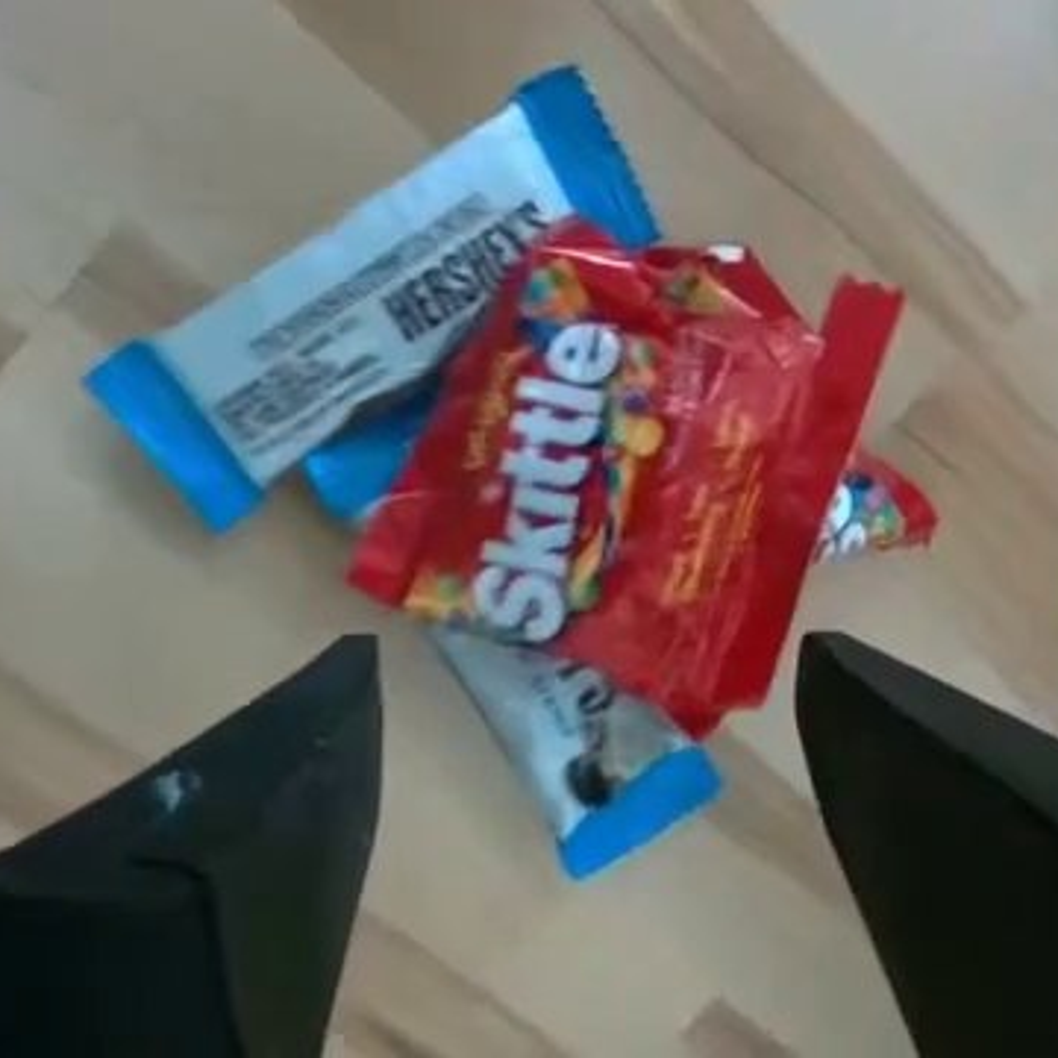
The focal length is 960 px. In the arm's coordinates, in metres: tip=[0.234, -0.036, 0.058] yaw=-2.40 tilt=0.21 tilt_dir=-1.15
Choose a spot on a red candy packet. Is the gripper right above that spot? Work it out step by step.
Red candy packet: at (595, 527)
Spot straight below the gripper: (579, 600)
Gap right in the picture ≈ 0.002 m
Gap up in the picture ≈ 0.011 m
Picture right, in the arm's axes = (cos(yaw), sin(yaw)) = (cos(-2.40), sin(-2.40)) = (-0.737, -0.675)
Picture up, in the arm's axes = (-sin(yaw), cos(yaw)) = (0.675, -0.737)
Move = gap right × picture right + gap up × picture up = 0.002 × (-0.737, -0.675) + 0.011 × (0.675, -0.737) = (0.006, -0.009) m
Goal = tip + move = (0.234, -0.036) + (0.006, -0.009) = (0.240, -0.045) m
Length of the move = √(0.006² + (-0.009)²) = 0.011 m
Lined up (within 0.02 m)? 0.011 < 0.02, so yes
